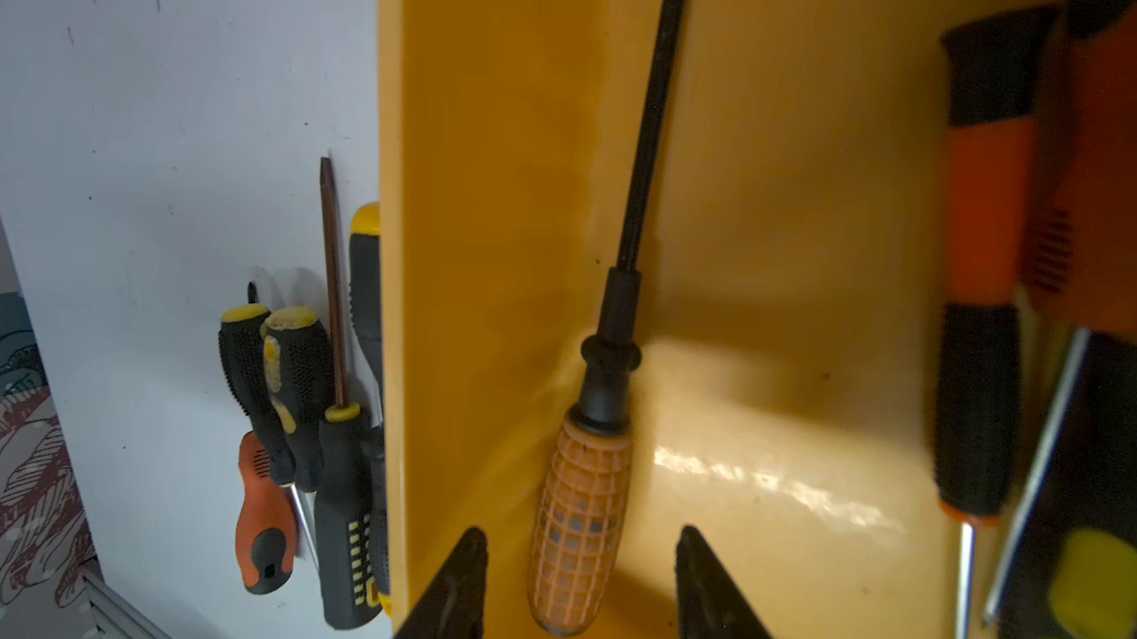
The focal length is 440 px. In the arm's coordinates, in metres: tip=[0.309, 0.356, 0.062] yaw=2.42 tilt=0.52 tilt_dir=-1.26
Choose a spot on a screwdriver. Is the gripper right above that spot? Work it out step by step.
Screwdriver: pixel (584, 521)
Where the gripper would land: (618, 483)
Offset right in the picture ≈ -0.008 m
Offset up in the picture ≈ -0.009 m
Picture right, in the arm's axes = (cos(yaw), sin(yaw)) = (cos(2.42), sin(2.42)) = (-0.751, 0.661)
Picture up, in the arm's axes = (-sin(yaw), cos(yaw)) = (-0.661, -0.751)
Move = offset right · picture right + offset up · picture up = -0.008 · (-0.751, 0.661) + (-0.009) · (-0.661, -0.751) = (0.012, 0.001) m
New position = tip + move = (0.309, 0.356) + (0.012, 0.001) = (0.321, 0.357) m
Distance to move = √(0.012² + 0.001²) = 0.012 m
Lined up (within 0.02 m)? 0.012 < 0.02, so yes
